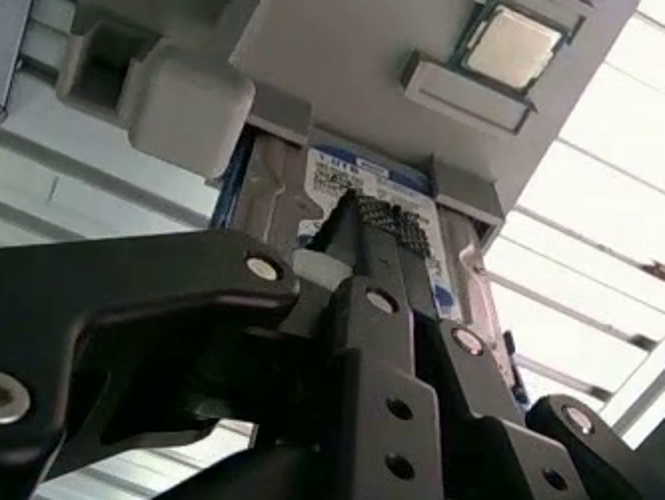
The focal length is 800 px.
Question: Say the depth of pixel column 70, row 341. Tell me briefly.
Answer: About 0.082 m from the camera.

Question: Does the camera see pixel column 26, row 25 from a shorter distance than pixel column 352, row 305? (yes/no)
Answer: no

Question: How far does pixel column 504, row 45 lie from the point of view of this shot? Answer in a sentence.
Answer: The camera is 0.337 m from pixel column 504, row 45.

Question: Looking at this photo, what's the depth of pixel column 24, row 107? Answer in a sentence.
Answer: Pixel column 24, row 107 sits about 0.373 m away.

